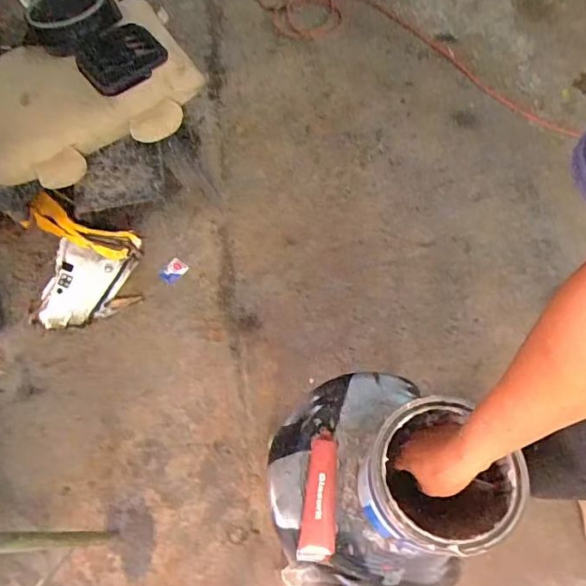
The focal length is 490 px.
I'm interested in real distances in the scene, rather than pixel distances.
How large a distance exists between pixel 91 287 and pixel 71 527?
0.59 m

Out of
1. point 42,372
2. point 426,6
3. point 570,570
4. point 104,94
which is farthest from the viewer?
point 426,6

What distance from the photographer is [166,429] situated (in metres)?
1.18

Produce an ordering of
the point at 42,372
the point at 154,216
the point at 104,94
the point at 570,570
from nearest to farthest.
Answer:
the point at 104,94 < the point at 570,570 < the point at 42,372 < the point at 154,216

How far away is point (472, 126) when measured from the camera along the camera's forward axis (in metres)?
1.60

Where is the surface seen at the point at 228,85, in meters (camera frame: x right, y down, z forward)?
(-0.213, -0.686, 1.650)

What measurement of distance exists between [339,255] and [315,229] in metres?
0.10

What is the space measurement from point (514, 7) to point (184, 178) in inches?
52.75

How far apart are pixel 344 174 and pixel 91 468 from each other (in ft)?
3.45

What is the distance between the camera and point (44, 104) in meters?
0.92

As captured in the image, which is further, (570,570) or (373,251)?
(373,251)

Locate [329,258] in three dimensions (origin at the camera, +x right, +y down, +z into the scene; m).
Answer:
(0.102, -0.095, 1.381)

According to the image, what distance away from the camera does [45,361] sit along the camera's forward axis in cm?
126.1

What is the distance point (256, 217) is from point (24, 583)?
105.8 cm

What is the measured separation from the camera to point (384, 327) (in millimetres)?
1286

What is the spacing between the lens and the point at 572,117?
1.60 meters

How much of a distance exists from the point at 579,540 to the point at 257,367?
801 mm

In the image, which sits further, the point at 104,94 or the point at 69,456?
the point at 69,456

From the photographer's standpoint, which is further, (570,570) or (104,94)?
(570,570)

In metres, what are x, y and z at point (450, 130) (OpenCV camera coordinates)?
(0.494, -0.510, 1.587)

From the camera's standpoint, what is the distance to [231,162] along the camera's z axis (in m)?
1.53

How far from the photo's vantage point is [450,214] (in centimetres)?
144.6

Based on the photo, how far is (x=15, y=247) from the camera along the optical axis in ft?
4.61
